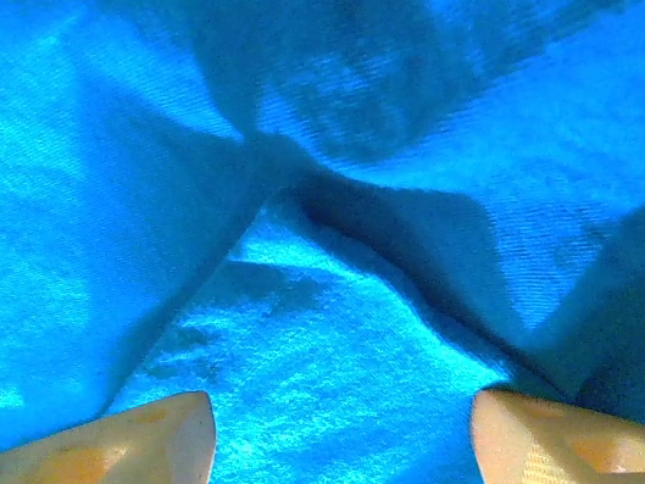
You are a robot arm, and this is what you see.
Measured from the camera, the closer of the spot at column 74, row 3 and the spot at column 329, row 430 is the spot at column 74, row 3.
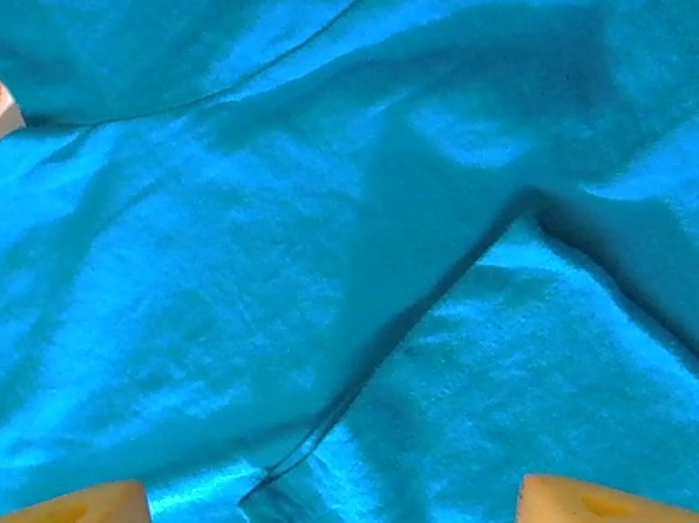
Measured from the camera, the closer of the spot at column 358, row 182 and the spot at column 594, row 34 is the spot at column 594, row 34.
